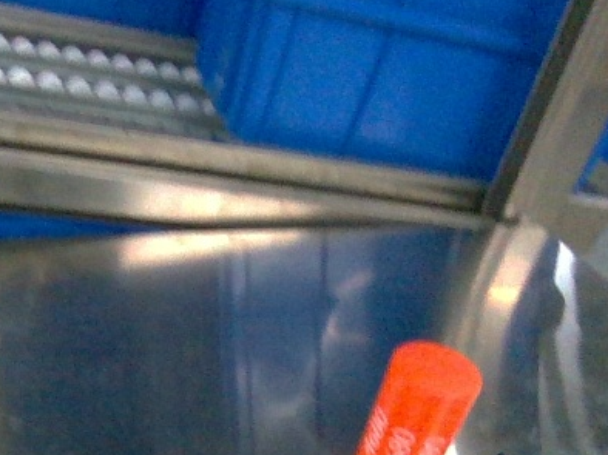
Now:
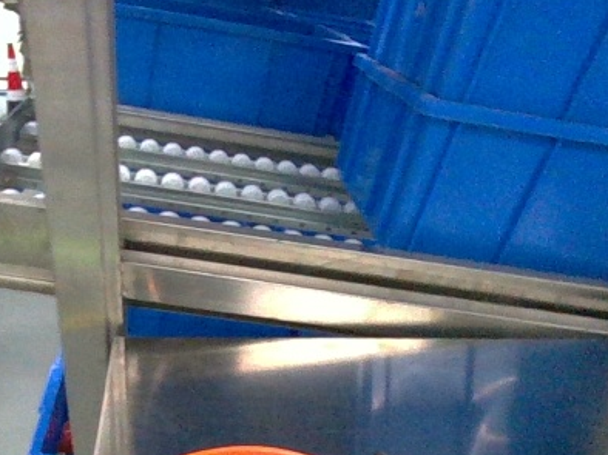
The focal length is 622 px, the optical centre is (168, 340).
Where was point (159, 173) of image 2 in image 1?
[7, 71]
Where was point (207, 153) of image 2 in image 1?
[58, 50]
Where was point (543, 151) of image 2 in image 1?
[383, 39]
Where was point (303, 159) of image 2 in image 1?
[162, 58]
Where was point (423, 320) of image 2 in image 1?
[274, 212]
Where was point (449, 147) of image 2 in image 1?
[295, 33]
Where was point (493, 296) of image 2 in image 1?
[340, 189]
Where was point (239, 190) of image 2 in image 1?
[93, 88]
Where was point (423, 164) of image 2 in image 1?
[270, 51]
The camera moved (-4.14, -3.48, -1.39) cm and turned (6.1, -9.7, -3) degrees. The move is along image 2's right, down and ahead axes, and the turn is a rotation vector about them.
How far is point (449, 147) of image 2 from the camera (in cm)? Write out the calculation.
Match in image 1: (295, 33)
Lens distortion: small
Without the rotation = (295, 33) rotated by (-6.1, 9.7, 3) degrees = (416, 108)
Parallax in y = 108 - 147 = -39 px
Pixels from centre = 108 - 340 = -232 px
Depth = (focal length * move down - pixels from centre * move ahead) / parallax = (622 * (-3.48) - (-232) * (-1.39)) / (-39) = (-2164.56 - 322.48) / (-39) = -2487.04 / (-39) = 63.8 cm
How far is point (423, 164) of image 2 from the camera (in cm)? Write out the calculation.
Match in image 1: (270, 51)
Lens distortion: small
Without the rotation = (270, 51) rotated by (-6.1, 9.7, 3) degrees = (389, 126)
Parallax in y = 126 - 164 = -38 px
Pixels from centre = 126 - 340 = -214 px
Depth = (focal length * move down - pixels from centre * move ahead) / parallax = (622 * (-3.48) - (-214) * (-1.39)) / (-38) = (-2164.56 - 297.46) / (-38) = -2462.02 / (-38) = 64.8 cm
